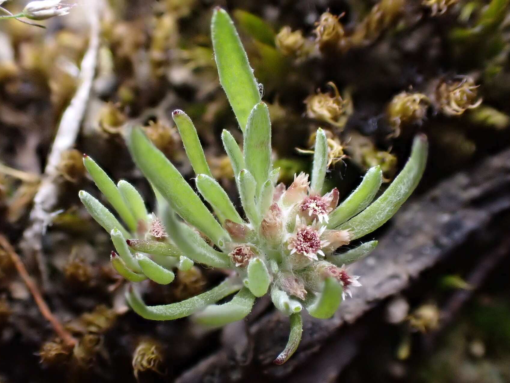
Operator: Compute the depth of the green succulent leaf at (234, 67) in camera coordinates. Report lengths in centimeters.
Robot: ~3.7 centimeters
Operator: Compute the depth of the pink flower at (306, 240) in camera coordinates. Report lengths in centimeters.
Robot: ~3.6 centimeters
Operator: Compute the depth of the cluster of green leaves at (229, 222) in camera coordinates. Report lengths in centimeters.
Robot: ~3.7 centimeters
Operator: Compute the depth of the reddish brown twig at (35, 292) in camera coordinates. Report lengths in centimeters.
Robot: ~4.8 centimeters
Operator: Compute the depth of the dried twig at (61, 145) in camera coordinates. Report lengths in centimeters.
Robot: ~4.9 centimeters
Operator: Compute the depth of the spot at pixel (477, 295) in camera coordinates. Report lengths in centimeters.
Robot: ~5.1 centimeters
